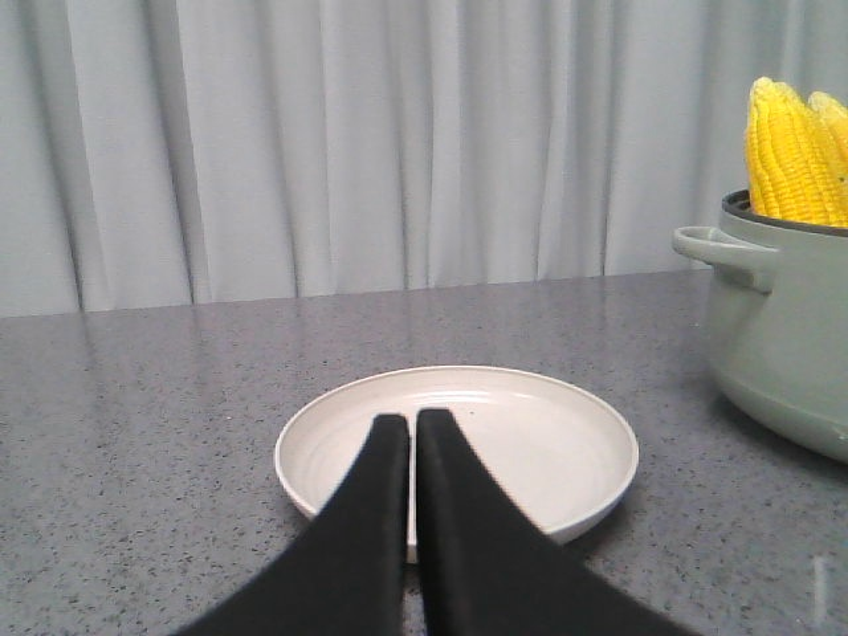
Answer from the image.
(1) Please say which is farther from the gripper's fingertips: the cream plate at pixel 554,444 or the corn at pixel 793,158.
[A] the corn
[B] the cream plate
Solution: A
(2) so is the pot at pixel 775,325 within 70 cm of the fingertips in a straight line or what?
[A] Yes
[B] No
Solution: A
